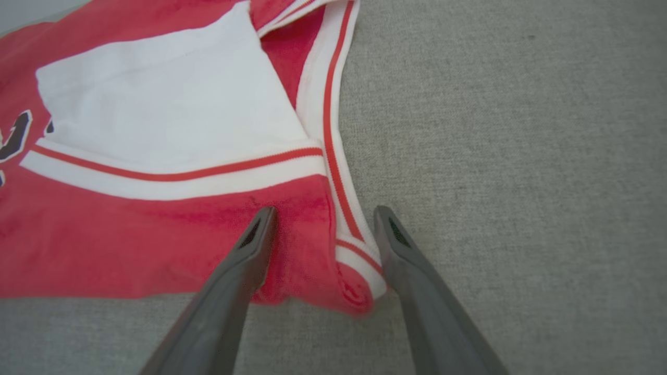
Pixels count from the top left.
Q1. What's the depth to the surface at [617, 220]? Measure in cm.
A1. about 8.8 cm

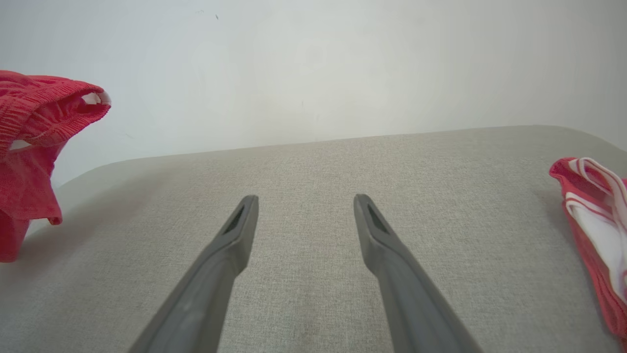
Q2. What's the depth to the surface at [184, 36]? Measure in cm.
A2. about 51.3 cm

